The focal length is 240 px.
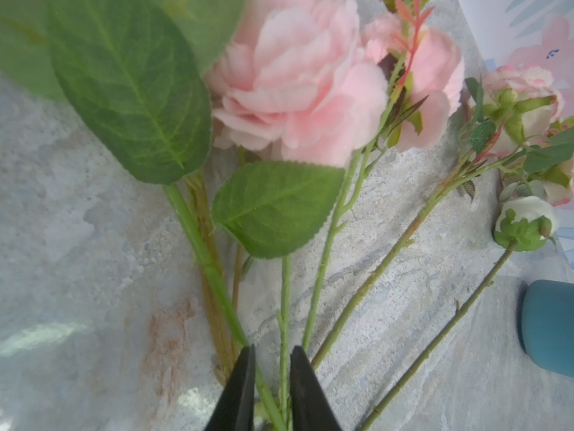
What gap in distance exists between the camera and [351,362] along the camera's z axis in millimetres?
157

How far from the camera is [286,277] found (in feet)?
0.44

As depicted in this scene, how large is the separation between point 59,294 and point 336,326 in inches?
5.43

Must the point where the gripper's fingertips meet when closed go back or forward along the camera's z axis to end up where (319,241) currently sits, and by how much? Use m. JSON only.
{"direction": "forward", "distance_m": 0.057}

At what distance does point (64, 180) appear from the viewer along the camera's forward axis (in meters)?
0.09

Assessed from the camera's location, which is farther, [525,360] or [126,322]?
[525,360]

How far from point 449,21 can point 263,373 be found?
0.34 metres

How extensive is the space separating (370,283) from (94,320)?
154 millimetres

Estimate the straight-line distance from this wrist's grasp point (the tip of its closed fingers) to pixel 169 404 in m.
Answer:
0.05

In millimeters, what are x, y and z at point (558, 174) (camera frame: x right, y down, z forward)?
(277, -39, 266)

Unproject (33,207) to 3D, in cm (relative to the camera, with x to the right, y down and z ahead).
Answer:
(-9.2, -0.3, 8.2)

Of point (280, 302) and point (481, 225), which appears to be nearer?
point (280, 302)

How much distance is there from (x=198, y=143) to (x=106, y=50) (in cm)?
3.2

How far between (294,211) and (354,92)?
49 millimetres

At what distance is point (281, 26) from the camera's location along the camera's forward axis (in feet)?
0.23

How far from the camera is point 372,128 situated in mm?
106

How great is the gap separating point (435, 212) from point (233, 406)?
222mm

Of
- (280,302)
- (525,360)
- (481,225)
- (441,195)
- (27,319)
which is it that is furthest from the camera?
(525,360)

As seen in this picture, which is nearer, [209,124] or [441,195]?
[209,124]

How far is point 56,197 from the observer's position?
0.09 meters

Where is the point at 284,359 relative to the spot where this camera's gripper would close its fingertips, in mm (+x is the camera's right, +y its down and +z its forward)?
(5, 20, 37)

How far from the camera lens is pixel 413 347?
0.637 ft

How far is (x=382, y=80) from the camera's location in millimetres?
101

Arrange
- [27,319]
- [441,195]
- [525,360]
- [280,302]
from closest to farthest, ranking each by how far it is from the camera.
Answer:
[27,319] → [280,302] → [441,195] → [525,360]

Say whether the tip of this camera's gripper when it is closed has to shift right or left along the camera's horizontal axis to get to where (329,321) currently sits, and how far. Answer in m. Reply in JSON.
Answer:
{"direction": "right", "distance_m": 0.032}

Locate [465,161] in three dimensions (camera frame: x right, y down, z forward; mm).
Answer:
(160, -45, 228)

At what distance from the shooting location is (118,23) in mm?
63
